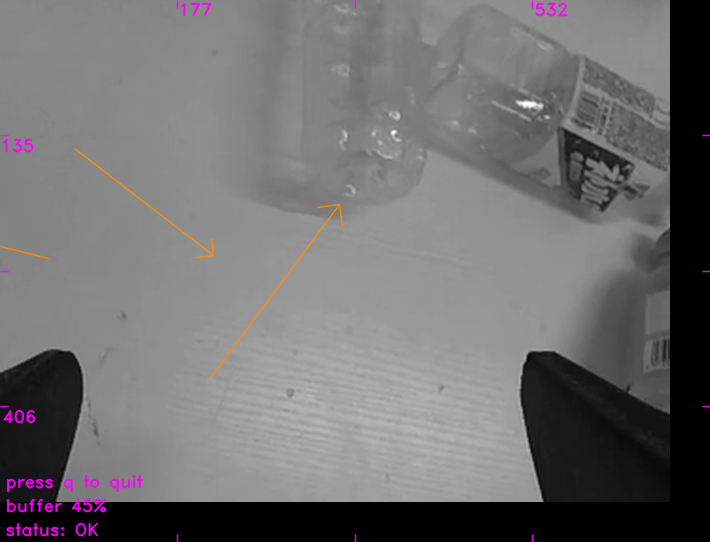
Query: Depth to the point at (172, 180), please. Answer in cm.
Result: 38.2 cm.
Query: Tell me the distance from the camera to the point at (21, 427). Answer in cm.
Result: 12.2 cm.
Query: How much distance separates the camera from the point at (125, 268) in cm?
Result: 36.3 cm.
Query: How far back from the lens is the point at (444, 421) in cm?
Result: 39.6 cm.
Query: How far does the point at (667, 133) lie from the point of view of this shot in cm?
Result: 41.3 cm.
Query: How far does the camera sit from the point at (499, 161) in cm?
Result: 44.8 cm.
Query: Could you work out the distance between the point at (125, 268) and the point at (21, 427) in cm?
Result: 24.8 cm.
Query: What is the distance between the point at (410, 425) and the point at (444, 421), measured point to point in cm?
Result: 2.0 cm.
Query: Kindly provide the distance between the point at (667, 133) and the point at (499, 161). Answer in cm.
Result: 9.3 cm.
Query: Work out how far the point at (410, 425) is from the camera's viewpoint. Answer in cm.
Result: 38.9 cm.
